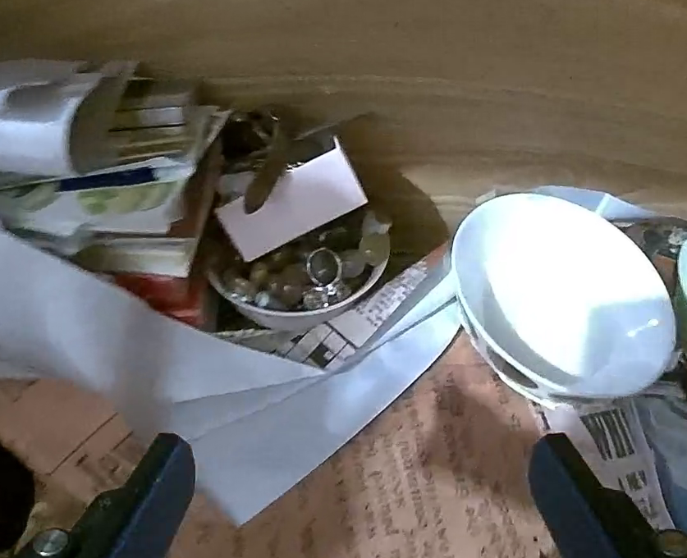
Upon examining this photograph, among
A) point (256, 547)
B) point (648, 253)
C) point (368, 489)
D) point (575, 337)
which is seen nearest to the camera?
point (256, 547)

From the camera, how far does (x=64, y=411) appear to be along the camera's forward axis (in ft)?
0.632

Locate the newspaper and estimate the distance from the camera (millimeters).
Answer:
(405, 514), 220 millimeters

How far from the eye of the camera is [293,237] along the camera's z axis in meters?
0.256

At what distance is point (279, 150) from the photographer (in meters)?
0.235

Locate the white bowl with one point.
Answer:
[561, 292]

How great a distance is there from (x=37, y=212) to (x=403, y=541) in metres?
0.214

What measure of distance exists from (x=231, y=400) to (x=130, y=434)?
0.191ft

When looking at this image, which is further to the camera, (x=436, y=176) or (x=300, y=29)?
(x=436, y=176)

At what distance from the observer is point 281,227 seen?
253mm

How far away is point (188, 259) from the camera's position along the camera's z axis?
22.4 centimetres

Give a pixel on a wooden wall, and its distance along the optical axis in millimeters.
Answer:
(446, 46), 263 millimeters

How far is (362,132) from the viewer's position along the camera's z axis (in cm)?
30.1

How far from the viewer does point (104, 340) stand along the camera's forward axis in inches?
7.99

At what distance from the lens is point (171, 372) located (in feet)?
0.791

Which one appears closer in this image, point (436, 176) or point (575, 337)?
point (575, 337)

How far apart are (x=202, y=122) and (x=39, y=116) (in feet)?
0.333

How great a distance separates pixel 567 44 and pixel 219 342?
0.869 feet

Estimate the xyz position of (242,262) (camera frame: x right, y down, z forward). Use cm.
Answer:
(-5.4, -0.9, 26.7)

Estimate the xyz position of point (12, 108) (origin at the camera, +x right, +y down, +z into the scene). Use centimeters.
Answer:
(-11.5, -6.0, 14.0)
